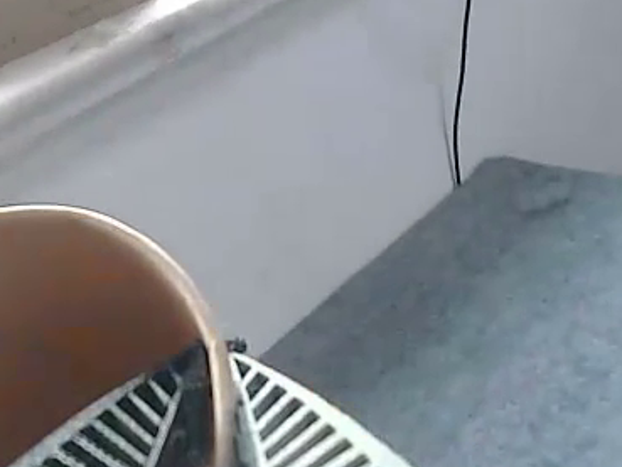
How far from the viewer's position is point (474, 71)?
2.287 ft

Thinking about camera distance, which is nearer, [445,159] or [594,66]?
[445,159]

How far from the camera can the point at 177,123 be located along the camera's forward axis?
477 millimetres

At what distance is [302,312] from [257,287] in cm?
5.8

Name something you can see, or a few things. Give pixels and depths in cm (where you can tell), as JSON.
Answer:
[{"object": "window ledge", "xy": [115, 34]}, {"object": "plain white wall", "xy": [369, 127], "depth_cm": 61.1}]

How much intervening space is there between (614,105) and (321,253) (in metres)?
0.462

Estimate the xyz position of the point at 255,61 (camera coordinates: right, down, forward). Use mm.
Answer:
(-37, -116, 512)

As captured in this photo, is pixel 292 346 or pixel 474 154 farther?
pixel 474 154

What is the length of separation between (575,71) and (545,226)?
269mm

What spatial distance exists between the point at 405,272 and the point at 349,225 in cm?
5.8

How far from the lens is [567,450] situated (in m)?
0.427

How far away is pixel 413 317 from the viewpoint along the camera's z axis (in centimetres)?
56.5

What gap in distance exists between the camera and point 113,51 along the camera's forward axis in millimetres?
405

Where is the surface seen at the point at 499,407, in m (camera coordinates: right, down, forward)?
(0.112, 0.104, 0.467)

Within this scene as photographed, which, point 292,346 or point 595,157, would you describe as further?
point 595,157

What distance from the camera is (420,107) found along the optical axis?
0.652m

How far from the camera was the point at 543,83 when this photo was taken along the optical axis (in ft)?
2.557

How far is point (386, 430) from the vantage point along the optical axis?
476 mm
